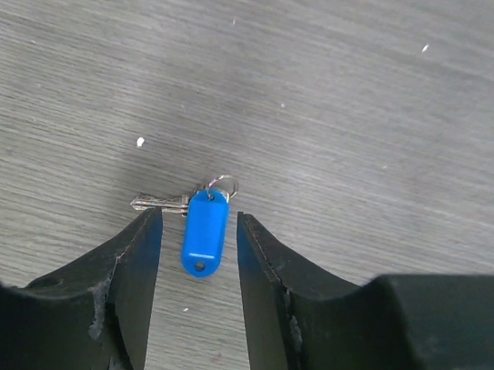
Prompt: In the real world, how wide is the blue key at column 207, row 215? In cm, please.
Response: Approx. 2 cm.

Prompt: Find the depth of the blue key at column 207, row 215. In cm, please.
Response: Approx. 19 cm.

Prompt: From the image, estimate how long the blue key at column 207, row 215 really is. In cm, please.
Response: Approx. 5 cm.

